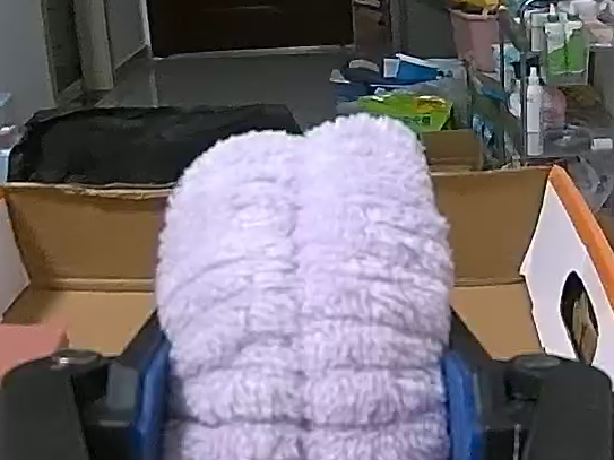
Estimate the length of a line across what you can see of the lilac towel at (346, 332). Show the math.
Physical size ≈ 3.9 cm
Edge pixels: (169, 337), (448, 330)
Size in pixels = sqrt((448 - 169)^2 + (337 - 330)^2) = 279 px
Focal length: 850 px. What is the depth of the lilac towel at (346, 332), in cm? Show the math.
Distance = focal length * physical size / size in pixels = 850 * 3.9 / 279 = 11.9 cm
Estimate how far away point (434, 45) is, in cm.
294.9
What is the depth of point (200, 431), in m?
0.105
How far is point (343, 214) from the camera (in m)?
0.128
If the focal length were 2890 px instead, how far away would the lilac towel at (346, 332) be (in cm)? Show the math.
Distance = focal length * physical size / size in pixels = 2890 * 3.9 / 279 = 40.4 cm
